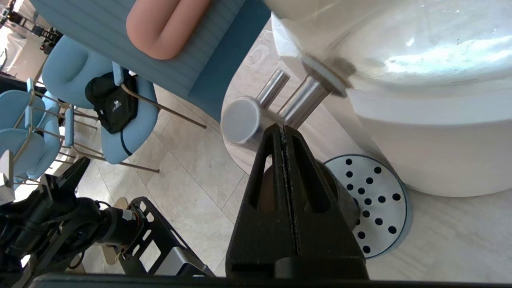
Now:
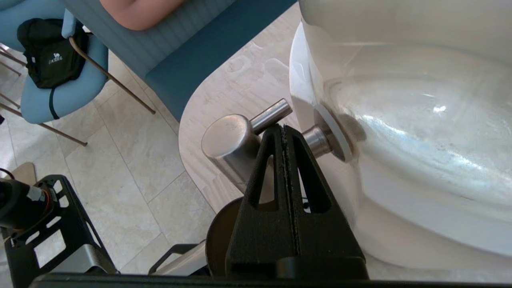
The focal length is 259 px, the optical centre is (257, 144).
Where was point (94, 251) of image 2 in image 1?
[182, 251]
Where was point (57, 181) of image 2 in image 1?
[141, 202]
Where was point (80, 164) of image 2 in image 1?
[158, 189]
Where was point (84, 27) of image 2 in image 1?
[130, 72]
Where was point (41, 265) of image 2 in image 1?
[147, 270]
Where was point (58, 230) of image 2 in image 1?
[152, 241]
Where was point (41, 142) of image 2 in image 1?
[125, 178]
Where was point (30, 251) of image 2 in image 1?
[137, 260]
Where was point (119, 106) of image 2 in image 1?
[176, 130]
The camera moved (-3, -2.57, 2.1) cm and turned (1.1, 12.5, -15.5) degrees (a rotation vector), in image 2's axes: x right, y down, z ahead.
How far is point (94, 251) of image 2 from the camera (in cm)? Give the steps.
Same point in image 1: (182, 251)
Lens distortion: small
Corrected for the turn = (182, 251) rotated by (-1.1, -12.5, 15.5) degrees = (84, 234)
Shift in y = 234 - 251 = -17 px
Pixels from centre = 234 - 144 = 90 px
Depth = (focal length · move down - pixels from centre · move ahead) / shift = (259 · (-2.57) - 90 · 2.1) / (-17) = (-665.63 - 189) / (-17) = -854.63 / (-17) = 50.3 cm
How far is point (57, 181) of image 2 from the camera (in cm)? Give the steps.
Same point in image 1: (141, 202)
Lens distortion: small
Corrected for the turn = (141, 202) rotated by (-1.1, -12.5, 15.5) degrees = (50, 169)
Shift in y = 169 - 181 = -12 px
Pixels from centre = 169 - 144 = 25 px
Depth = (focal length · move down - pixels from centre · move ahead) / shift = (259 · (-2.57) - 25 · 2.1) / (-12) = (-665.63 - 52.5) / (-12) = -718.13 / (-12) = 59.8 cm
